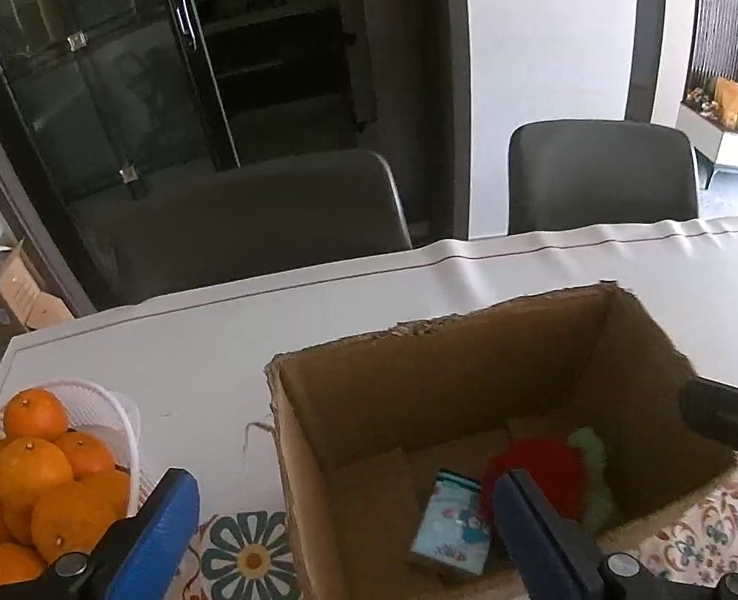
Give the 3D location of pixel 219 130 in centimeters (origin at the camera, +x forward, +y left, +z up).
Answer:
(126.8, 45.2, 53.8)

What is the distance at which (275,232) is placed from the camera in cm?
52.9

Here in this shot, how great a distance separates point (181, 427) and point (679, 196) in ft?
2.555

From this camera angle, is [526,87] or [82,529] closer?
[82,529]

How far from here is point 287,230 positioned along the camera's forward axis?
52.8 centimetres

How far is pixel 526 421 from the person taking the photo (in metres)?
0.353

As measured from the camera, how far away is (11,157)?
43.51 inches

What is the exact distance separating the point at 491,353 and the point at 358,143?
1.405 metres

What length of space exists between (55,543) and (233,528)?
0.151 m

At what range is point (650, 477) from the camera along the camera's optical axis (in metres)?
0.250

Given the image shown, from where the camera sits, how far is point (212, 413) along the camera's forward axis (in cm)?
40.2

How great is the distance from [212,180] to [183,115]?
0.917 meters

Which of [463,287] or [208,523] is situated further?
[463,287]

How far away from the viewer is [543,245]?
533 mm

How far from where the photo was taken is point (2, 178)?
1081 millimetres

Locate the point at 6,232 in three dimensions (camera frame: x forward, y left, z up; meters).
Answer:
(1.185, 1.259, 0.288)

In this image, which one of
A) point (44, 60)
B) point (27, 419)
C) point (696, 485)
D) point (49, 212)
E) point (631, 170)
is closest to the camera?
point (696, 485)

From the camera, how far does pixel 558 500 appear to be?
0.818 feet

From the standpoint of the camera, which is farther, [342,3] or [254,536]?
[342,3]

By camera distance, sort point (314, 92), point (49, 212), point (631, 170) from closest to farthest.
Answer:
point (631, 170) → point (49, 212) → point (314, 92)

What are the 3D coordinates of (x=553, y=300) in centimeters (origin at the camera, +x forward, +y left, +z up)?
(26.3, -11.4, 0.2)

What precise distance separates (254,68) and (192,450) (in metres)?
2.960

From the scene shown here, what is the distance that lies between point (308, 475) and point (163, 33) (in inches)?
51.01
